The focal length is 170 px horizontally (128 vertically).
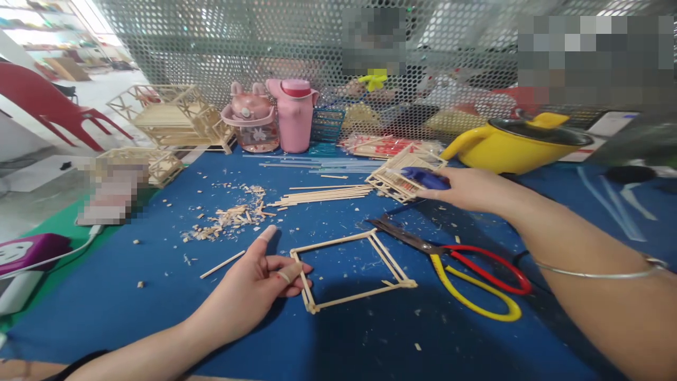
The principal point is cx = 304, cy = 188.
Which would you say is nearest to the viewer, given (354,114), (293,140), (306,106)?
(306,106)

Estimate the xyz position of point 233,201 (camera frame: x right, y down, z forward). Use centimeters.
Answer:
(-13.8, 3.3, 32.0)

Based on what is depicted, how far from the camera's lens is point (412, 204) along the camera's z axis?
0.334 m

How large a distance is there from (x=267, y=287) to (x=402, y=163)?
388 mm

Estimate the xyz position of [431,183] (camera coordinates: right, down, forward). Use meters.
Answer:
(0.220, -0.012, 0.286)

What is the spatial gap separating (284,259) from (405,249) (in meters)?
0.192

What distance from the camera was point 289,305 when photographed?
0.201 m

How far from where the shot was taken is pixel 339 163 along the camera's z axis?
43.1 centimetres

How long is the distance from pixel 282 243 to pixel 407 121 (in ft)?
1.972

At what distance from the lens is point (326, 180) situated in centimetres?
37.7

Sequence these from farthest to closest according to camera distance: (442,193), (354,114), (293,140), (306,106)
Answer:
(354,114), (293,140), (306,106), (442,193)

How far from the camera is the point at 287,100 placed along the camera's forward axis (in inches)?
13.15

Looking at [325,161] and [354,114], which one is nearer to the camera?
[325,161]

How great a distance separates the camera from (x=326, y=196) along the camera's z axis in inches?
13.23

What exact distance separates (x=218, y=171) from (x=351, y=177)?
1.015 ft

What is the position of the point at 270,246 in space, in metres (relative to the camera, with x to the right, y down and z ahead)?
(-0.054, 0.118, 0.259)

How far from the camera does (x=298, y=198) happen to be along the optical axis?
12.88 inches

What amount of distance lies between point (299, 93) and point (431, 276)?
465 millimetres

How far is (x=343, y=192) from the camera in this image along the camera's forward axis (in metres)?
0.342

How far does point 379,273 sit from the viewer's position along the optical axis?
0.233 meters

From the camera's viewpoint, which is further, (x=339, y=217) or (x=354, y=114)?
(x=354, y=114)

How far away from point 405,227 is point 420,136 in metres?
0.472

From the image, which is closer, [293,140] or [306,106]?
[306,106]
